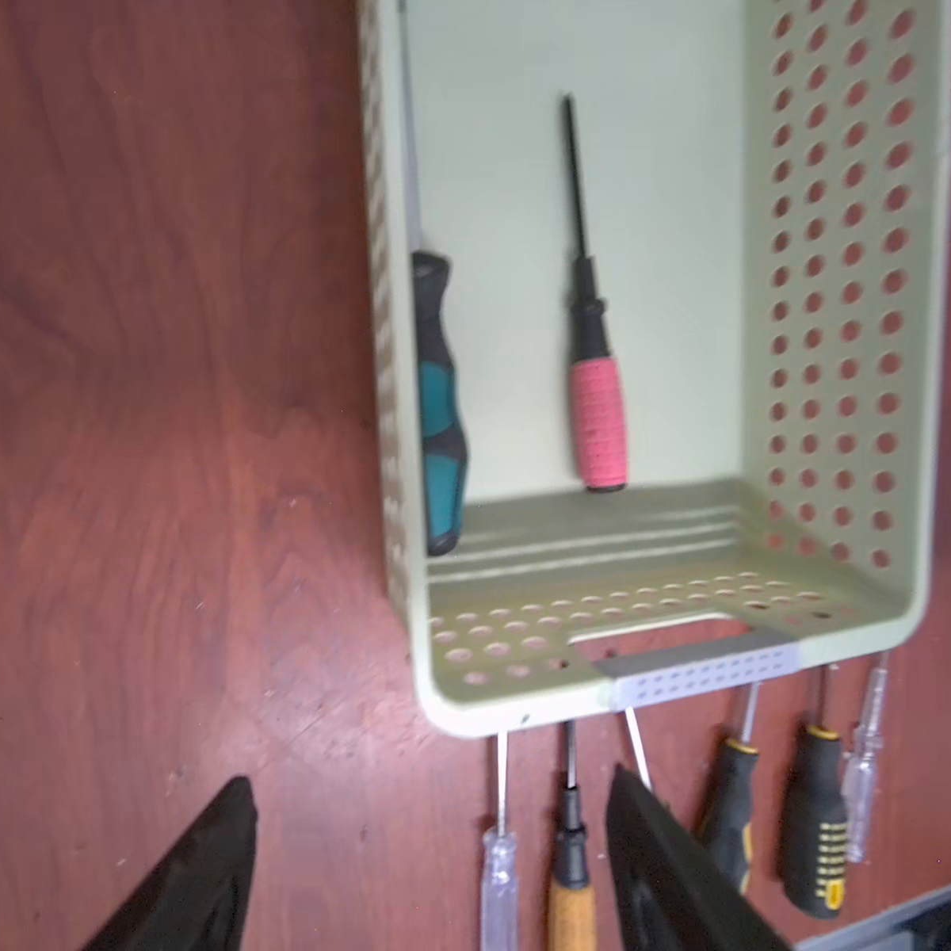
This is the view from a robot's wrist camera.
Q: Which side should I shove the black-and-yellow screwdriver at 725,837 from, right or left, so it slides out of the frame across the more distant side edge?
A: right
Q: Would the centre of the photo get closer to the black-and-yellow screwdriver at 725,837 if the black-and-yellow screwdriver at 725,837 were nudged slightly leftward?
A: yes
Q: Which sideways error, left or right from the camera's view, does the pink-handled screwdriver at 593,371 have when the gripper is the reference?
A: right
